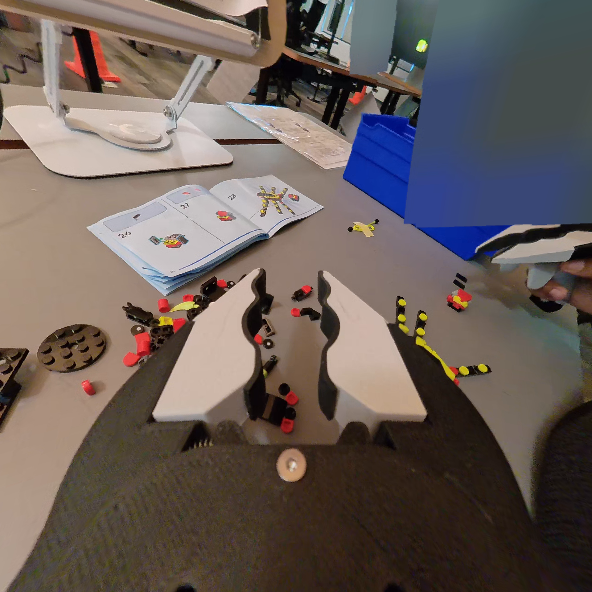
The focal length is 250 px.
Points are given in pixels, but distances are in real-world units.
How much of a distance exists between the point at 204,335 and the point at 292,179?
1.250 ft

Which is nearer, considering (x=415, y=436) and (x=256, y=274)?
(x=415, y=436)

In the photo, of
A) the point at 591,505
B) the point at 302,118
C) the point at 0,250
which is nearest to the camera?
the point at 591,505

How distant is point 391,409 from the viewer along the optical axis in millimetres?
65

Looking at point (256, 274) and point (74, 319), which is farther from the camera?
point (74, 319)

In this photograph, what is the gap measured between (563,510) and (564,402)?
0.14m

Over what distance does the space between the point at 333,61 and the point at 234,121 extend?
2.38 meters

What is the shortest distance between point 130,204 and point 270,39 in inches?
10.07

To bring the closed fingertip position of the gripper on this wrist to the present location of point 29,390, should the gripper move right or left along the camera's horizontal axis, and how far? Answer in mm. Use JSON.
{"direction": "left", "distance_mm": 146}

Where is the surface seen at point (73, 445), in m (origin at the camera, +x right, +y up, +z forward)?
(-0.114, -0.076, 0.127)

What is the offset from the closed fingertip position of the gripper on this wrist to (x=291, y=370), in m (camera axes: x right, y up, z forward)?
(-0.003, -0.071, 0.037)

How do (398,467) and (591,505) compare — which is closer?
(398,467)

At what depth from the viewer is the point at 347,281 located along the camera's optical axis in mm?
279

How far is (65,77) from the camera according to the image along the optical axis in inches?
78.53

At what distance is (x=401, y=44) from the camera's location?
4.23 m

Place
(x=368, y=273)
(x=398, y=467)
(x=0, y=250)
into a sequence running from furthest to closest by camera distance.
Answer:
(x=368, y=273), (x=0, y=250), (x=398, y=467)

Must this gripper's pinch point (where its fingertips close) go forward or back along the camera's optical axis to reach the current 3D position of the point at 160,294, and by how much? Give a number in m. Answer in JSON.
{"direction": "forward", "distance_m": 0.045}

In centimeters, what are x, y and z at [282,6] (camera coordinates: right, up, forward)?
(-1.7, 35.1, 30.1)

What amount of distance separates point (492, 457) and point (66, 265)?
264mm

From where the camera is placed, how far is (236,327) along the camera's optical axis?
91mm

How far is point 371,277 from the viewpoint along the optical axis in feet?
0.98

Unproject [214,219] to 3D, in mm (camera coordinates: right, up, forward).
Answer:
(-83, 77, 251)

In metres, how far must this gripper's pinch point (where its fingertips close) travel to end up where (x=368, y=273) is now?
0.17

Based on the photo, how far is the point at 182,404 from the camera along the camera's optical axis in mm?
65

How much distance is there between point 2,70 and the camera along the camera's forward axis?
177.6cm

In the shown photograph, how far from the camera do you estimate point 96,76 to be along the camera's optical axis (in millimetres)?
1355

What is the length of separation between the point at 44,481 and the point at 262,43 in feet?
1.42
